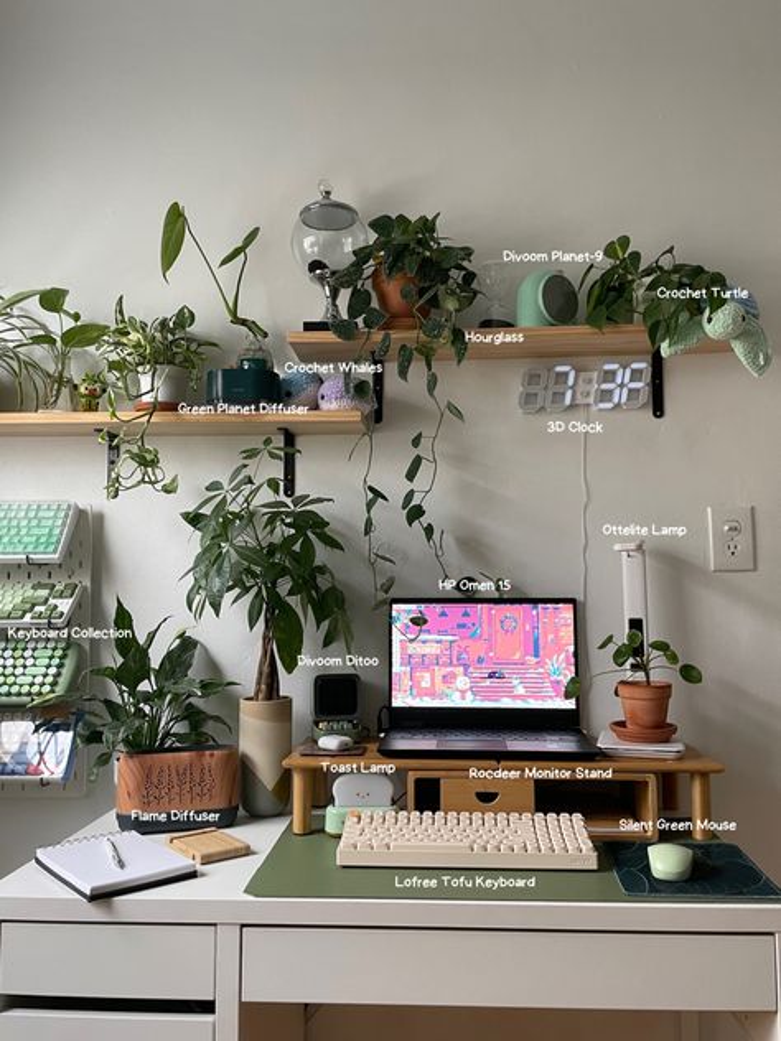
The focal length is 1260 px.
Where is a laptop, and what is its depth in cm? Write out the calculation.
Location: (483, 679)
Opposite edges: (391, 672), (577, 700)
Size in the image = √((577 - 391)² + (700 - 672)²) = 188 px
True size ≈ 34.3 cm
Distance = focal length · true size / size in the image = 1260 · 34.3 / 188 = 229.9 cm
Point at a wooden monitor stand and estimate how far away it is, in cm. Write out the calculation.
Location: (462, 768)
Opposite edges: (284, 765), (709, 784)
Size in the image = √((709 - 284)² + (784 - 765)²) = 425 px
True size ≈ 70.9 cm
Distance = focal length · true size / size in the image = 1260 · 70.9 / 425 = 210.2 cm
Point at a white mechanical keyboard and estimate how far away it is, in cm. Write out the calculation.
Location: (465, 840)
Opposite edges: (343, 840), (590, 844)
Size in the image = √((590 - 343)² + (844 - 840)²) = 247 px
True size ≈ 38.0 cm
Distance = focal length · true size / size in the image = 1260 · 38.0 / 247 = 193.8 cm
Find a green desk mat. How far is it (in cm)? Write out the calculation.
Location: (336, 882)
Opposite edges: (257, 872), (630, 898)
Size in the image = √((630 - 257)² + (898 - 872)²) = 374 px
True size ≈ 55.6 cm
Distance = focal length · true size / size in the image = 1260 · 55.6 / 374 = 187.3 cm
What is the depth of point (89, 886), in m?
1.81
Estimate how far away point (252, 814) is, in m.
2.21
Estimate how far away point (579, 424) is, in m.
2.41
